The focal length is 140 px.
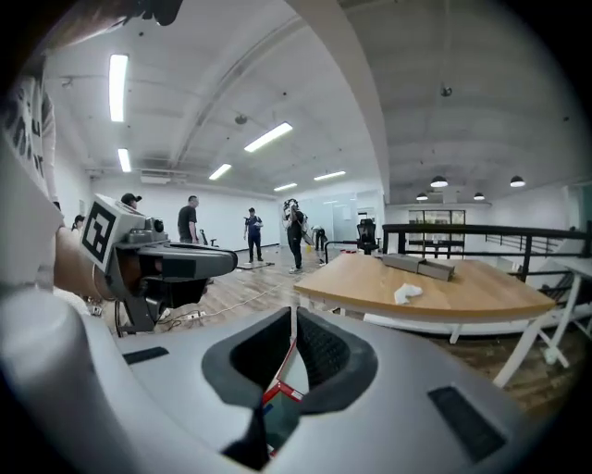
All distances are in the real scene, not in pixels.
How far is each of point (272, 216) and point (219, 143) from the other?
4.114m

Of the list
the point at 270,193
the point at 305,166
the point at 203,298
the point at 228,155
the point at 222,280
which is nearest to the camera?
the point at 203,298

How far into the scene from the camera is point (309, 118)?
2.698 metres

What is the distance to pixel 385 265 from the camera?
2.708 feet

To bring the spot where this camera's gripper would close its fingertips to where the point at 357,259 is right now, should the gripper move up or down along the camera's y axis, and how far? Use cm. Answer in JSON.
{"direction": "down", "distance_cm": 10.2}

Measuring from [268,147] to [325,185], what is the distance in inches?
119.93

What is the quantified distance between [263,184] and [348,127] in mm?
4564

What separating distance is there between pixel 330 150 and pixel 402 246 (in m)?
4.409

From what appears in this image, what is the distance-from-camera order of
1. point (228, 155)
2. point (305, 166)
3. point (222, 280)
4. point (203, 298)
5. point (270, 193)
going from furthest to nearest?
point (270, 193)
point (305, 166)
point (228, 155)
point (222, 280)
point (203, 298)

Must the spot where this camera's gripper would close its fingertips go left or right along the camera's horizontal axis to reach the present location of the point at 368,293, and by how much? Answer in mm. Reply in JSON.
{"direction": "right", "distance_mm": 300}

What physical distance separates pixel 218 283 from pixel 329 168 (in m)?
5.741

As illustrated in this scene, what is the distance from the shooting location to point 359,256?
1.113 meters

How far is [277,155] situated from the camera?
4.445 meters

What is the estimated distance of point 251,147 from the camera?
2.677m

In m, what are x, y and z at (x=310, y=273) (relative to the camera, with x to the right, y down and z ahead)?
(0.339, 0.733, 2.992)

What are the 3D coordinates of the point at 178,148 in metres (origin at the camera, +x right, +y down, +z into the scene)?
(-3.128, -2.473, 2.721)

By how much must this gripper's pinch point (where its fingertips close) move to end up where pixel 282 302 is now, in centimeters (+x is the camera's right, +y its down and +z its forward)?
(-16.5, 82.1, 175.6)

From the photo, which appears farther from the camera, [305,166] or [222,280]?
[305,166]

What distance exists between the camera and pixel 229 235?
18.275 ft

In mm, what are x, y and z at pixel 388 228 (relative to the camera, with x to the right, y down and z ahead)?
(840, -107, 1122)

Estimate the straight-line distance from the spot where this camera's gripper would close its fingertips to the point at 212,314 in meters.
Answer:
1.957

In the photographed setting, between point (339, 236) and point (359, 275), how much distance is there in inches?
208.48

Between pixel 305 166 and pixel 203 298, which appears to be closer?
pixel 203 298

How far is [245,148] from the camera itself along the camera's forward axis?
2.693 metres

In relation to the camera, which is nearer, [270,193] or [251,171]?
[251,171]

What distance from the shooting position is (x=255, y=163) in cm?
484.0

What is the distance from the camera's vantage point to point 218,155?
3.856 metres
